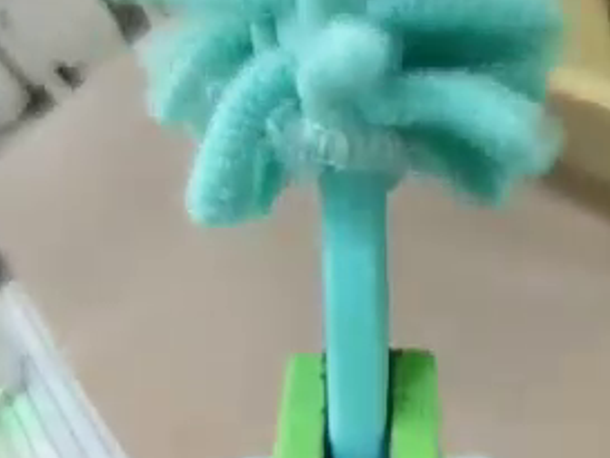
camera-to-spot at (12, 407) distance (meters): 1.070
the spot at (258, 166) distance to camera (meters): 0.118
the spot at (137, 50) z-depth (meters): 1.301
range to the spot at (182, 345) (meters): 0.793
the spot at (157, 199) distance from viewpoint (meters): 0.981
nearest to cam (the spot at (351, 179)|the spot at (599, 43)): spot at (351, 179)
